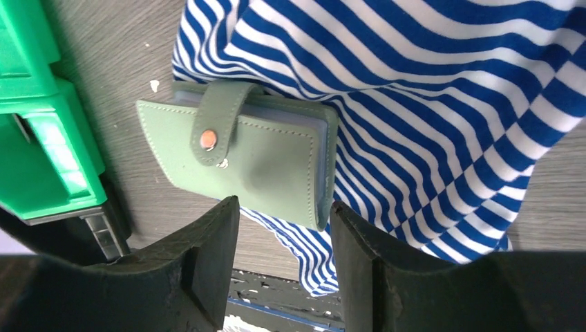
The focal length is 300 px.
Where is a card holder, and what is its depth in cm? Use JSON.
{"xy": [262, 162], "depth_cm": 14.1}
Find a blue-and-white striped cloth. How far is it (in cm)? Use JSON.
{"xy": [428, 90], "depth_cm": 10.9}
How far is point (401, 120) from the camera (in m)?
0.12
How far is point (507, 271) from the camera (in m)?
0.03
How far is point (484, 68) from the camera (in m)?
0.10
